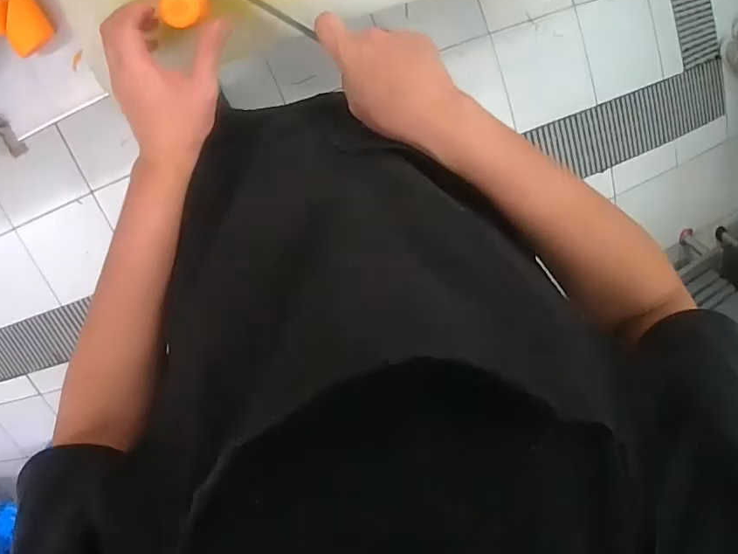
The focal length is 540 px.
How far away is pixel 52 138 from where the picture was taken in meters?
1.309

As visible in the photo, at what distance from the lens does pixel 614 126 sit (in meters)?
1.600

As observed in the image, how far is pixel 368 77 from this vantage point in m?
0.413

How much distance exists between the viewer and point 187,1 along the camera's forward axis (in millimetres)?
393

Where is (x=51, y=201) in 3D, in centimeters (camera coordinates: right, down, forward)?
(-91.2, -21.8, 135.7)

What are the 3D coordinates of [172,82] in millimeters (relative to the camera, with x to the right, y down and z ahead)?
(-153, -158, 394)

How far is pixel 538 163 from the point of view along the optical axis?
39.2 centimetres

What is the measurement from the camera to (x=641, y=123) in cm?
162.8

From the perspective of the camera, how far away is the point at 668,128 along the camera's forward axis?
66.01 inches

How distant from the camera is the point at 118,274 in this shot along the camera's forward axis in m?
0.397

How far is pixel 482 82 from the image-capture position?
1.447 metres
